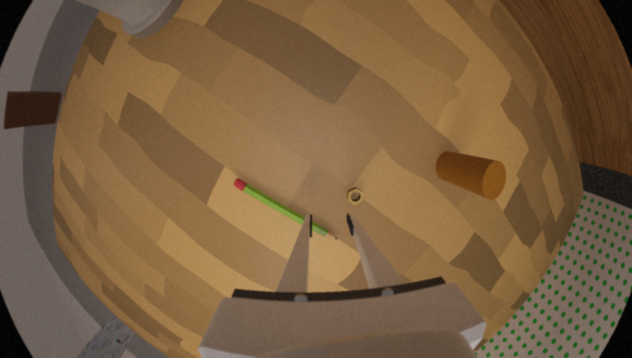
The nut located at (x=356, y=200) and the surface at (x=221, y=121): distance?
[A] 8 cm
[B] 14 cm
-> B
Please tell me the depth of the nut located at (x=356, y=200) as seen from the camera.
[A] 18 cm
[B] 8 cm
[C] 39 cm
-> A
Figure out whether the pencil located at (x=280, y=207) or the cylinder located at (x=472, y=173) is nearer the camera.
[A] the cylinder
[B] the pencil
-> A
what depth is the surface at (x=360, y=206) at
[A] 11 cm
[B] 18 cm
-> B
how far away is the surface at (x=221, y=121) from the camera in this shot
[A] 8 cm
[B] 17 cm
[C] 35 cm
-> B
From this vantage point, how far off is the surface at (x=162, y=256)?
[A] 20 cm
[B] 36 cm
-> A
